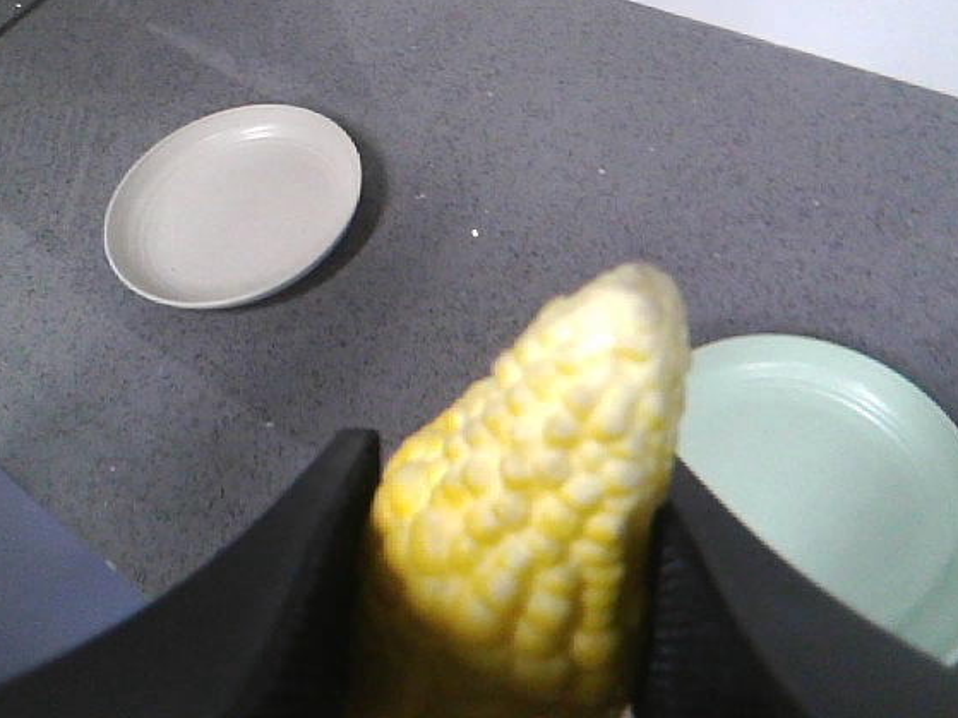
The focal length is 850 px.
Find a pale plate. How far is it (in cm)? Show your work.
Location: (232, 208)
Endpoints: (114, 267), (353, 147)
Span in the image = √((353 − 114)² + (267 − 147)²) = 267 px
Actual span ≈ 19.4 cm
Distance = focal length × actual span / span in the image = 850 × 19.4 / 267 = 61.8 cm
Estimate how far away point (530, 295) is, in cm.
57.1
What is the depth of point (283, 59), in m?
0.770
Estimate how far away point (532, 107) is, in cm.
67.8
